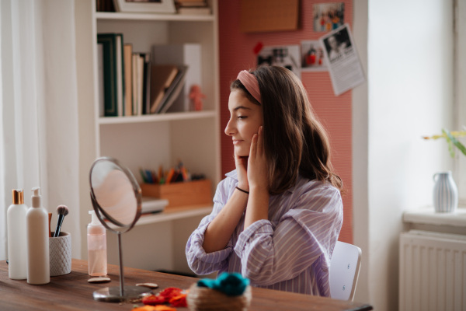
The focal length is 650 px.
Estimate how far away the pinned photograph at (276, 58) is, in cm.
299.6
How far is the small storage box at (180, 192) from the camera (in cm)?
309.0
